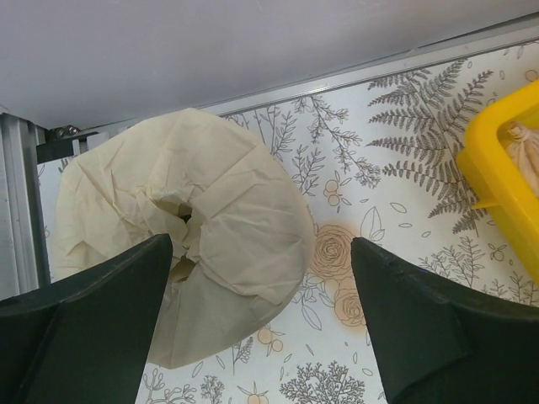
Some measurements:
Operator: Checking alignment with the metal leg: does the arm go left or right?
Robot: left
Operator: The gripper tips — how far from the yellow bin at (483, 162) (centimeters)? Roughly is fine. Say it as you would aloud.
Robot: thirteen centimetres
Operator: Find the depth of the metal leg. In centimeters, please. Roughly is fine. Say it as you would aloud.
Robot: twenty-eight centimetres
